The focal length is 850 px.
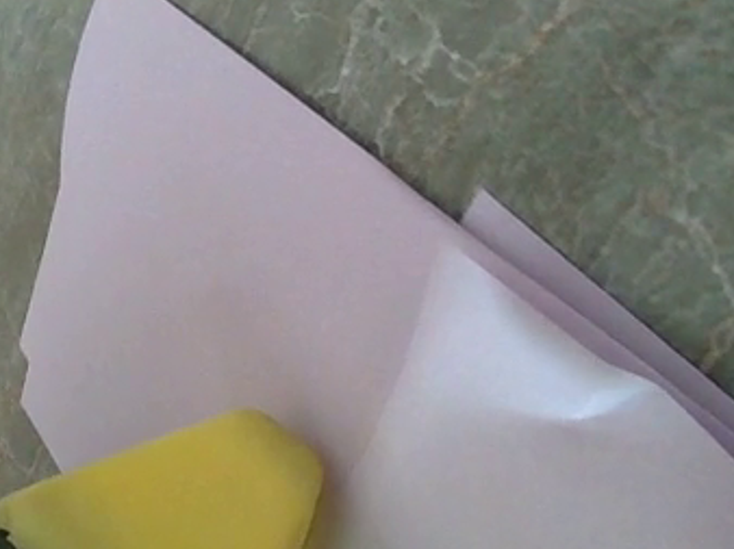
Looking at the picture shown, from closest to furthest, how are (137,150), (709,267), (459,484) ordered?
1. (709,267)
2. (459,484)
3. (137,150)

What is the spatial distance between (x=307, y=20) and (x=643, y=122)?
0.186ft

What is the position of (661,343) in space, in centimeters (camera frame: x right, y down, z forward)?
(3.0, 0.7, 8.8)

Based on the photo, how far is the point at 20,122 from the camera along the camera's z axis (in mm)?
198

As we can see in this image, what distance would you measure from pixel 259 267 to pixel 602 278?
58mm

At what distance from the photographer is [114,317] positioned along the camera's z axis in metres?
0.166

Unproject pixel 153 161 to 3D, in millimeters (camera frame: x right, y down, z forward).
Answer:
(-38, -20, 151)

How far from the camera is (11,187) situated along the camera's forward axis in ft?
0.662

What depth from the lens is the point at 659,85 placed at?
0.088 meters

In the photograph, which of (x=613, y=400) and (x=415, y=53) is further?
(x=415, y=53)

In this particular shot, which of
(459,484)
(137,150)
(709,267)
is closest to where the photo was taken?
(709,267)

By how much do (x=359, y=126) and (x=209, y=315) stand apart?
44 mm

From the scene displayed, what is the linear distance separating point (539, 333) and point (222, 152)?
64 millimetres

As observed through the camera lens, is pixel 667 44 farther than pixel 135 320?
No

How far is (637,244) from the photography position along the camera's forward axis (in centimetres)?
9.0

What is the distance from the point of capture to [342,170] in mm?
119

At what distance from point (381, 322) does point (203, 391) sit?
1.75 inches

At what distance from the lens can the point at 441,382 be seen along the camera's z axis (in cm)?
10.8

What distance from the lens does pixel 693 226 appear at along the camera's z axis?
0.086 meters

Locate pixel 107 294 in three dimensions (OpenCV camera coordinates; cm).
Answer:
(-5.2, 0.4, 16.7)

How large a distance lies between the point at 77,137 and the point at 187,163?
0.036 meters

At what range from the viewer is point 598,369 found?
0.303 feet
